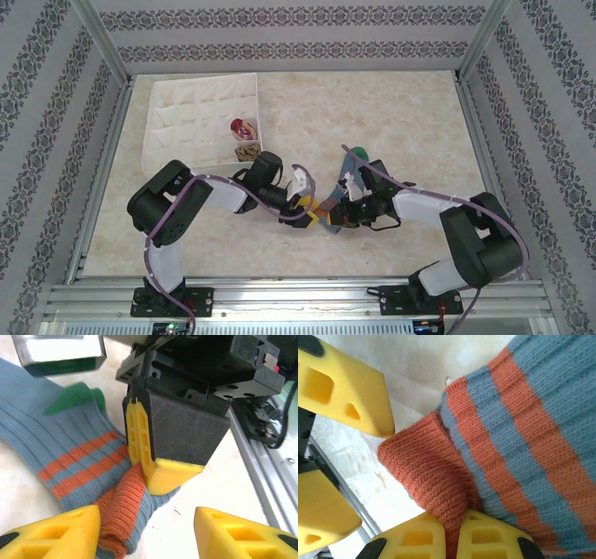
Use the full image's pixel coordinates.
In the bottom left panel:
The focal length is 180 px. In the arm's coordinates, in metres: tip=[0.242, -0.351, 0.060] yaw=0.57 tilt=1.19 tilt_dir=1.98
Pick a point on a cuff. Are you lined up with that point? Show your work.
Cuff: at (126, 497)
Spot straight below the gripper: (137, 525)
Offset right in the picture ≈ -0.007 m
Offset up in the picture ≈ 0.014 m
Picture right, in the arm's axes = (cos(yaw), sin(yaw)) = (cos(0.57), sin(0.57)) = (0.842, 0.540)
Picture up, in the arm's axes = (-sin(yaw), cos(yaw)) = (-0.540, 0.842)
Move = offset right × picture right + offset up × picture up = -0.007 × (0.842, 0.540) + 0.014 × (-0.540, 0.842) = (-0.013, 0.008) m
Target = tip + move = (0.242, -0.351) + (-0.013, 0.008) = (0.229, -0.343) m
Length of the move = √((-0.013)² + 0.008²) = 0.015 m
Lined up (within 0.02 m)? 0.015 < 0.02, so yes
